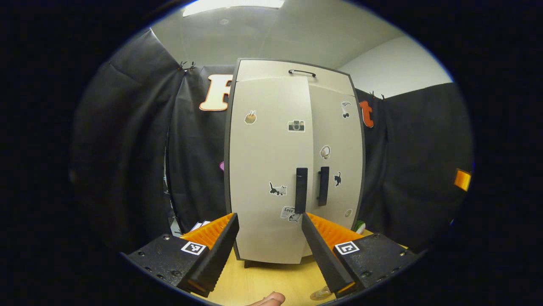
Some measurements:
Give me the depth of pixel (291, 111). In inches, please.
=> Roughly 14.4in
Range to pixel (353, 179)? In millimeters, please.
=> Roughly 418mm
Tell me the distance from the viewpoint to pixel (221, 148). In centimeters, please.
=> Roughly 73.3cm
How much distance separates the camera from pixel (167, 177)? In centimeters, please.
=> Roughly 62.4cm
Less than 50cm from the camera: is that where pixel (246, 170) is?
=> Yes
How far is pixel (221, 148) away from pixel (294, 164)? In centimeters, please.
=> Roughly 50.4cm
